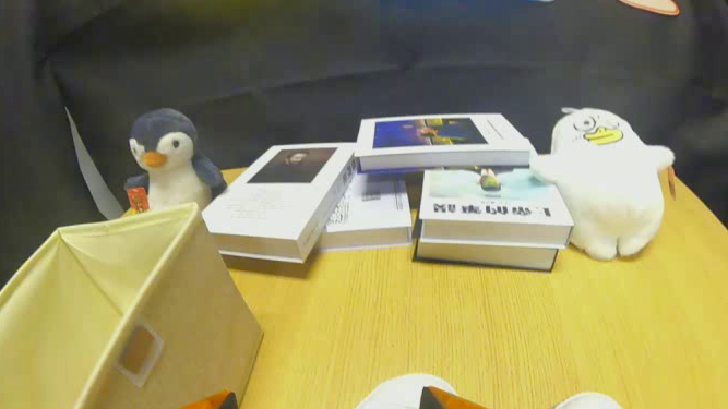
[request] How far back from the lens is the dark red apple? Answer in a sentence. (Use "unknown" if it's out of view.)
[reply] unknown
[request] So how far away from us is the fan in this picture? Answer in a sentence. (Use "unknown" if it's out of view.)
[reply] unknown
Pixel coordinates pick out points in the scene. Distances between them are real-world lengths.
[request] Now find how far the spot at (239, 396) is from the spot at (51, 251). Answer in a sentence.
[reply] The segment joining the spot at (51, 251) and the spot at (239, 396) has a length of 0.250 m.
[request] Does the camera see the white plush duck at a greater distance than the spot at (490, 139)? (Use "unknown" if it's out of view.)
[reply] No
